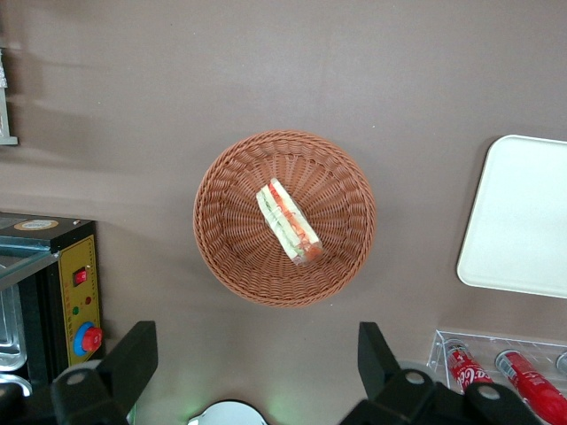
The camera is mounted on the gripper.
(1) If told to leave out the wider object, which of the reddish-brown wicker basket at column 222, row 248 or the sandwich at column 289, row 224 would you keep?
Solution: The sandwich.
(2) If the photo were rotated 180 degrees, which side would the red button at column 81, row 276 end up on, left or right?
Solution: Right.
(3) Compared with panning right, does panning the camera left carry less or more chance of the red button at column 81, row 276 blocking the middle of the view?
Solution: More.
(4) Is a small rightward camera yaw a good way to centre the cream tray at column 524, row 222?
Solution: Yes.
